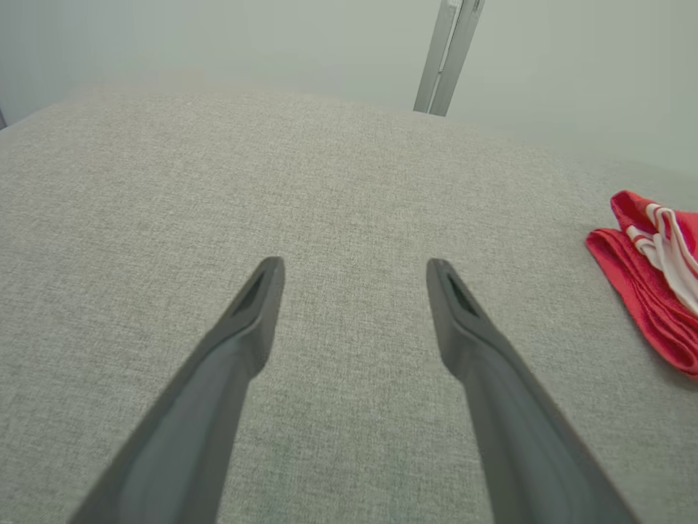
* **depth to the surface at <550, 266>:** 24.5 centimetres
* **depth to the surface at <43, 156>:** 26.0 centimetres
* **depth to the surface at <106, 402>:** 15.5 centimetres
* **depth to the surface at <170, 290>:** 19.1 centimetres
* **depth to the surface at <622, 272>:** 24.3 centimetres
